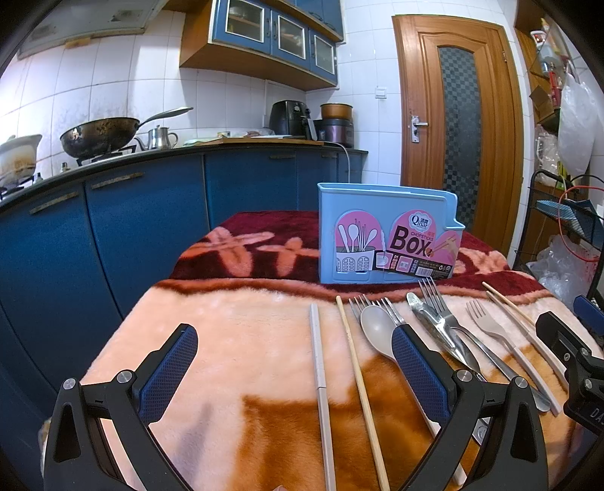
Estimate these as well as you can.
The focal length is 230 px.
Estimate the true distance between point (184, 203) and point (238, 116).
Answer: 89.7 centimetres
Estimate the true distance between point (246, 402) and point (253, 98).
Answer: 160.0 centimetres
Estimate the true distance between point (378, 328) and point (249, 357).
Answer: 11.0 centimetres
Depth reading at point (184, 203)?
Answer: 63.8 centimetres
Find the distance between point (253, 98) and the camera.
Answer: 123.4 centimetres
